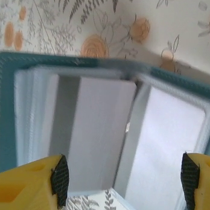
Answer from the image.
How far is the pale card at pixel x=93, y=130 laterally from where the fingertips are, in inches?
Close to 0.7 in left.

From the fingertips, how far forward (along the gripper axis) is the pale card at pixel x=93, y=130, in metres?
Still 0.051 m.

